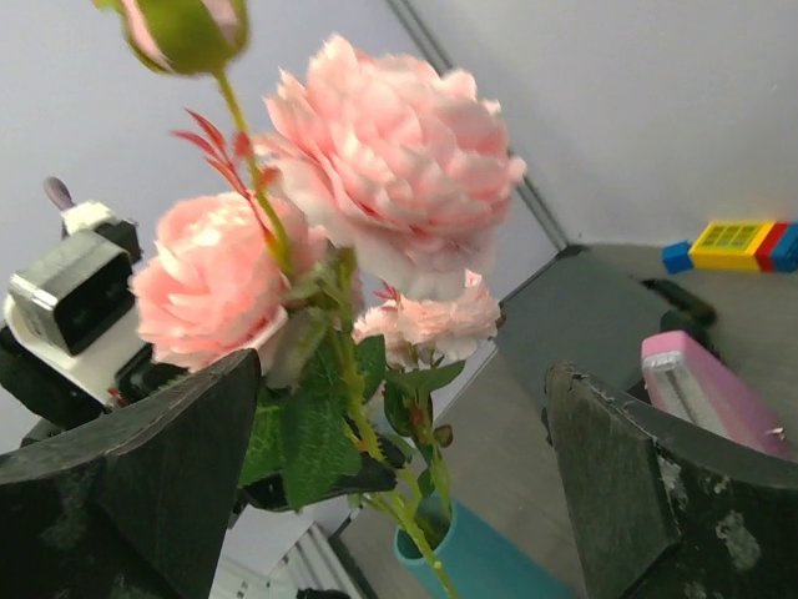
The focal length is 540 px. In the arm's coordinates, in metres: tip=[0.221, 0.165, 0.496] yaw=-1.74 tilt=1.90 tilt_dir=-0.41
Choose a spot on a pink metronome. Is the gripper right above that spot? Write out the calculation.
Pink metronome: at (696, 389)
Spot straight below the gripper: below the picture
Offset right in the picture ≈ 0.089 m
Offset up in the picture ≈ 0.263 m
Picture right, in the arm's axes = (cos(yaw), sin(yaw)) = (cos(-1.74), sin(-1.74)) = (-0.168, -0.986)
Picture up, in the arm's axes = (-sin(yaw), cos(yaw)) = (0.986, -0.168)
Move = offset right × picture right + offset up × picture up = 0.089 × (-0.168, -0.986) + 0.263 × (0.986, -0.168) = (0.244, -0.132) m
Target = tip + move = (0.221, 0.165) + (0.244, -0.132) = (0.465, 0.033) m
Distance to move = √(0.244² + (-0.132)²) = 0.277 m
Lined up (within 0.02 m)? 0.277 ≥ 0.02, so no
